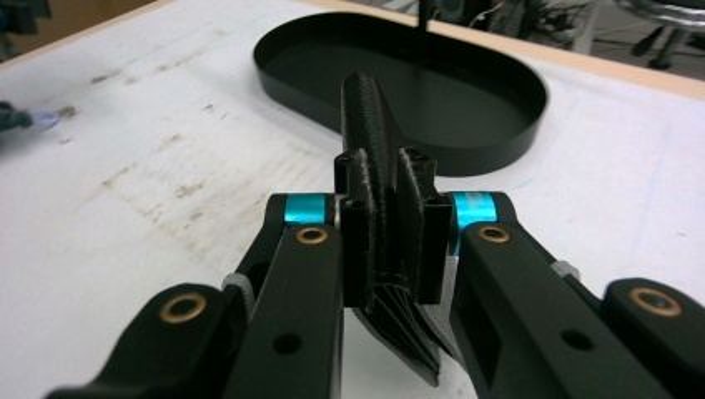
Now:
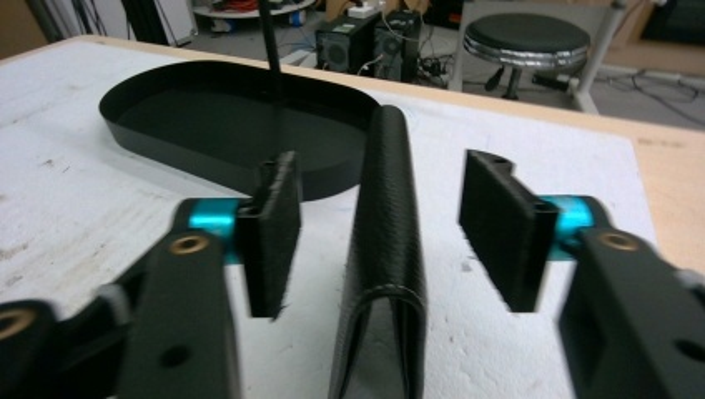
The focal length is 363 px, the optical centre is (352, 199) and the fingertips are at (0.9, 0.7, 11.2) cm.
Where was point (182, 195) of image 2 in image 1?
[329, 154]
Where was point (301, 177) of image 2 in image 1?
[439, 154]
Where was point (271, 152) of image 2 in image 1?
[412, 119]
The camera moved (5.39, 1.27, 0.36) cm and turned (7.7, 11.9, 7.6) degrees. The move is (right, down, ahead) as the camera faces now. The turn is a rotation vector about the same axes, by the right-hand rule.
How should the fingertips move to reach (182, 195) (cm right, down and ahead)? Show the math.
In image 1: (329, 154)
Lens distortion: small
With the camera's turn undone = (329, 154) rotated by (-7.7, -11.9, -7.6) degrees = (249, 211)
Disparity in x = 249 - 182 = 67 px
Pixels from centre = 249 - 352 = -103 px
Depth = (focal length × move right - pixels from centre × move ahead) / disparity = (363 × 5.39 - (-103) × 0.36) / 67 = (1956.57 - (-37.08)) / 67 = 1993.65 / 67 = 29.8 cm
Right of the camera = (x - centre x) × depth / focal length = (182 - 352) × 29.8 / 363 = -14.0 cm
Down from the camera = (y - centre y) × depth / focal length = (195 - 199) × 29.8 / 363 = -0.3 cm
Offset = (right, down, depth) - fingertips = (-14.0, -0.3, 29.8) - (0.9, 0.7, 11.2) = (-14.9, -1.0, 18.6) cm
Would closing now pinch that exact spot? no
